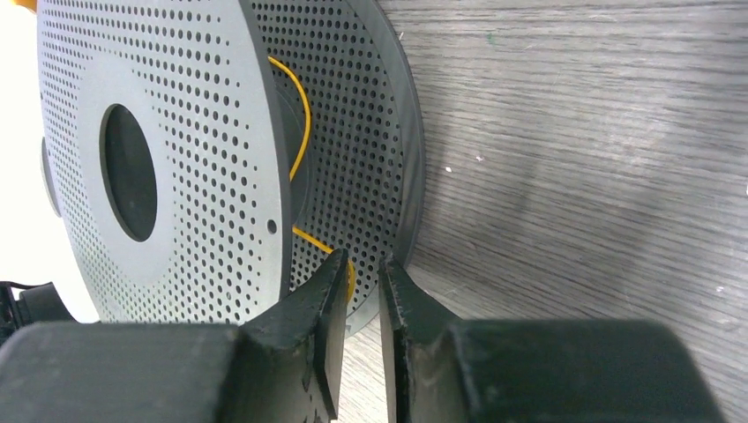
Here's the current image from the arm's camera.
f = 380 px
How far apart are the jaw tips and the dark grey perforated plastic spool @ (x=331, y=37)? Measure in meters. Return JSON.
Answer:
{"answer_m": 0.088}
